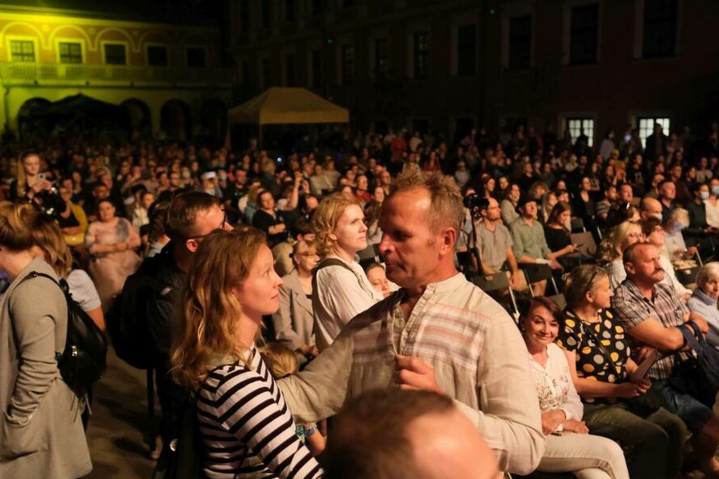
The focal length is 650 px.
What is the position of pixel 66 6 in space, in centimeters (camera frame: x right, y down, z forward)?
(-1745, -1390, 3939)

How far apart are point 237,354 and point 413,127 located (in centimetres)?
2641

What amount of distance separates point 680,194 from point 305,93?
8352 millimetres

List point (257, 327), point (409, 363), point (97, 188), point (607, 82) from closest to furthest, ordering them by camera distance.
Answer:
point (409, 363)
point (257, 327)
point (97, 188)
point (607, 82)

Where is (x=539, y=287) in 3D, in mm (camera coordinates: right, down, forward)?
(2175, 579, 7836)

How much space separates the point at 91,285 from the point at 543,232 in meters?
6.03

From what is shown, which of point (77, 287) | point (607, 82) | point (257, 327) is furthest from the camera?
point (607, 82)

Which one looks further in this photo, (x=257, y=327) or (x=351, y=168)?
(x=351, y=168)

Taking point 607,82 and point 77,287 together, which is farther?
point 607,82

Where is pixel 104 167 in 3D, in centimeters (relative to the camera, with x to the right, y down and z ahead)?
(-540, -153, 1397)

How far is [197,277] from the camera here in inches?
84.1

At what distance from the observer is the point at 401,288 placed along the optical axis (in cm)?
204

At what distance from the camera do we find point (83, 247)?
22.7 ft

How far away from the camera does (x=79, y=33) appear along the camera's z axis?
39805 millimetres

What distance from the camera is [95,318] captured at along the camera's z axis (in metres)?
4.03

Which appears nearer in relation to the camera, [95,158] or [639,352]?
[639,352]

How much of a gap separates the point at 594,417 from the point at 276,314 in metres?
2.32

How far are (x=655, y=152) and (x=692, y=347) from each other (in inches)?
559

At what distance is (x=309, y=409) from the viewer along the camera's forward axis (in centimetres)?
219

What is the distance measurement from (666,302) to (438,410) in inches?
156

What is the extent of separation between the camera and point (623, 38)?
20003 millimetres

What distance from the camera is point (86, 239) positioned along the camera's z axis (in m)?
6.73

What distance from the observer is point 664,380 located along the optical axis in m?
4.28
